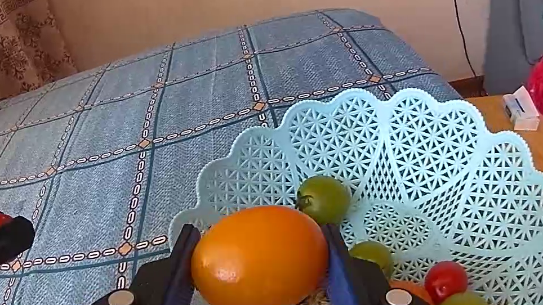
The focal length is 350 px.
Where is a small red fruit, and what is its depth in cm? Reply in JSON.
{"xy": [446, 279], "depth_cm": 14.9}
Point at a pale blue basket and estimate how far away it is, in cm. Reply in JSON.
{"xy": [439, 188], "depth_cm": 20.7}
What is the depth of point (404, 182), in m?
0.225
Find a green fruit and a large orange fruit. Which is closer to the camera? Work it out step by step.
Green fruit: pixel (324, 198), depth ≈ 20.8 cm
Large orange fruit: pixel (258, 261), depth ≈ 9.4 cm
Compare the depths: 9.4 < 20.8
Answer: large orange fruit
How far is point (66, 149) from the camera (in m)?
0.371
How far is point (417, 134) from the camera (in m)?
0.221
